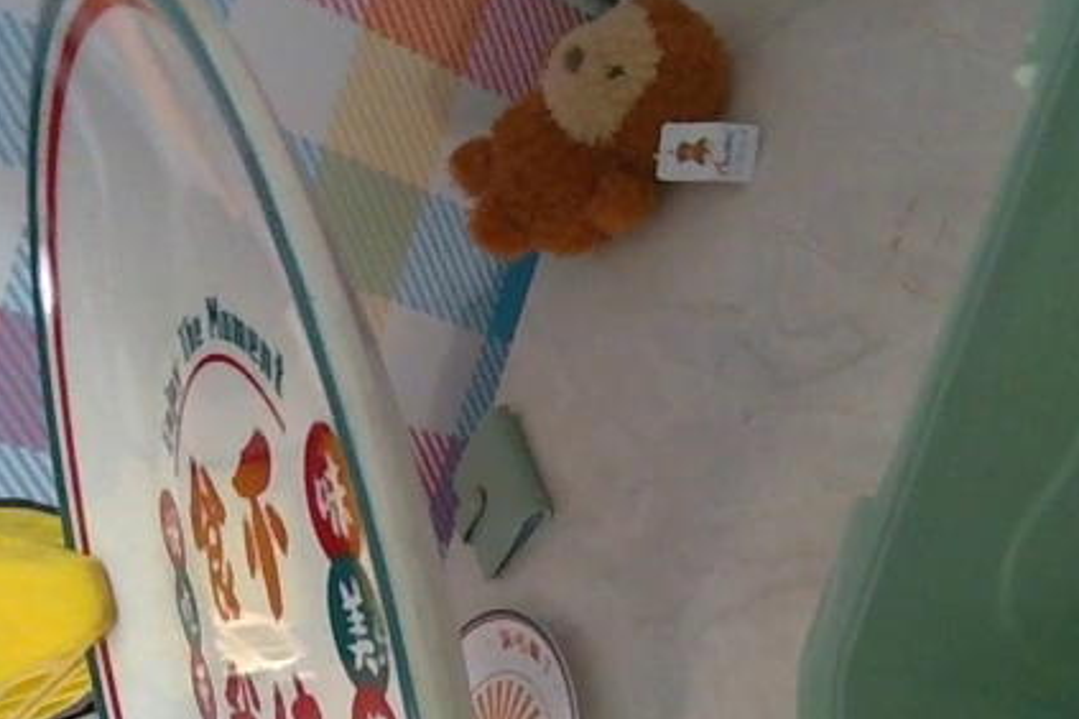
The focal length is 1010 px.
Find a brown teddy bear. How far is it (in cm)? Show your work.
Location: (562, 172)
Edge pixels: (488, 250), (706, 21)
Apparent size = sqrt((706 - 488)^2 + (250 - 21)^2) = 316 px
Actual size: about 18.7 cm
Depth = focal length * actual size / apparent size = 1010 * 18.7 / 316 = 59.8 cm
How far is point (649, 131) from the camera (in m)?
0.580
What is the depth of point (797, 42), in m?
0.558
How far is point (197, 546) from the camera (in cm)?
17.7
